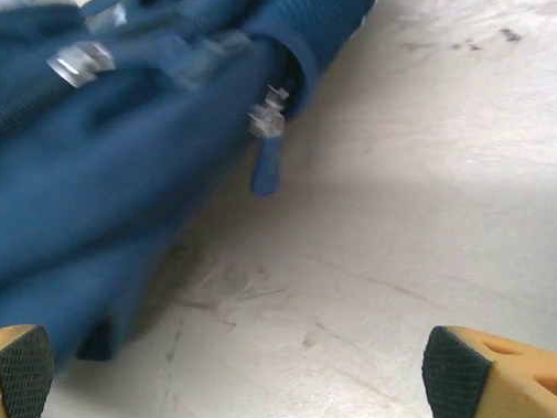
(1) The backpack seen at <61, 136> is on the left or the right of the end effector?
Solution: Left.
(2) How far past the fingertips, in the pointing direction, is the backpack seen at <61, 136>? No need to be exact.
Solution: 10 cm.
